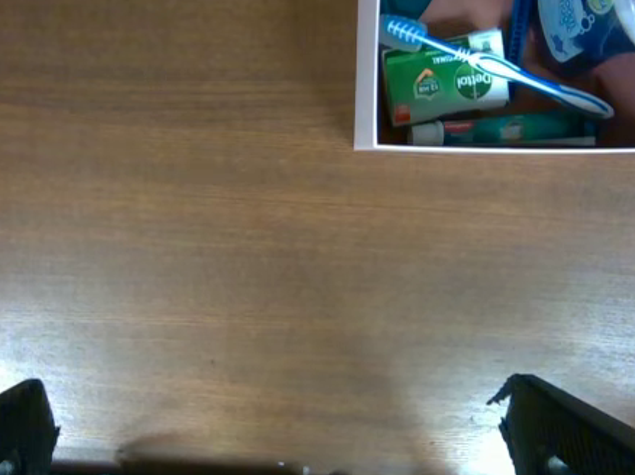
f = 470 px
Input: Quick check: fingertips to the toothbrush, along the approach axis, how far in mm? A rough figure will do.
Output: 281 millimeters
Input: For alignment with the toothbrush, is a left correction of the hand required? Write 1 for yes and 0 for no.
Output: 0
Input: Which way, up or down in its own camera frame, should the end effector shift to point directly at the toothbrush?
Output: Up
